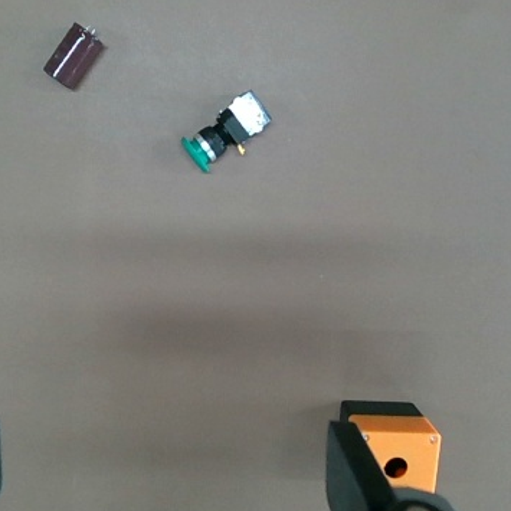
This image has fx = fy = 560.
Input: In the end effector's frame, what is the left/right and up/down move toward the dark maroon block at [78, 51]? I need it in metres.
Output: The gripper should go 0.097 metres to the left and 0.177 metres up.
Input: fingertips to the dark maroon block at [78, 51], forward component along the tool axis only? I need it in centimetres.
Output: 34.7 centimetres ahead.
